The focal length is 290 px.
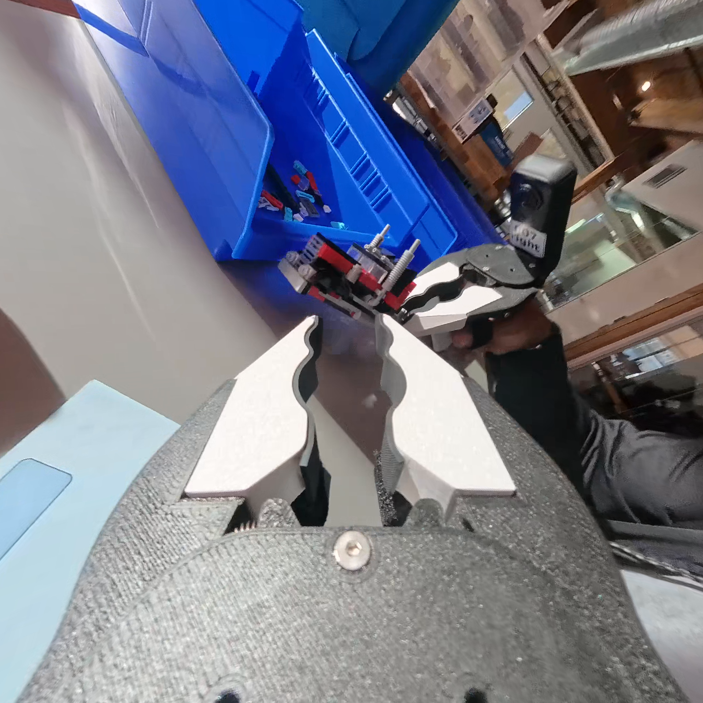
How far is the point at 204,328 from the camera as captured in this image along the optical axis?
18.1cm

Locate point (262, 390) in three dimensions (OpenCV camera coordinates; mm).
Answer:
(-27, 12, 90)

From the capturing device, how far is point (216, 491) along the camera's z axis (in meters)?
0.06

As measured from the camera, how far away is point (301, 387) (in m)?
0.10

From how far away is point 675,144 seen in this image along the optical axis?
182.90 inches

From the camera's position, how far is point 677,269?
372.3cm

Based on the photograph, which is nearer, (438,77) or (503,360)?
(503,360)

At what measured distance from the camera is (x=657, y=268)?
393.1 centimetres

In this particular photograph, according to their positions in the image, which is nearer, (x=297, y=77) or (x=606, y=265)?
(x=297, y=77)

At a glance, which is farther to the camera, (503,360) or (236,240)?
(503,360)

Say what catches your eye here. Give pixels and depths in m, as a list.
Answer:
- truck [342, 274]: 0.193 m

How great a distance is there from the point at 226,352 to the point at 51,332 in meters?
0.08

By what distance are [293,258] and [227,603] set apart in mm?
178

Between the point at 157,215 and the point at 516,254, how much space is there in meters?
0.31

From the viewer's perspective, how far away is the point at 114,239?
17.0 cm

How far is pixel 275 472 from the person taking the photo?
6.7 centimetres

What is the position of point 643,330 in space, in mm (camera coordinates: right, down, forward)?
(3410, -246, 3449)

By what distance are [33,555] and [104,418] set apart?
0.161ft
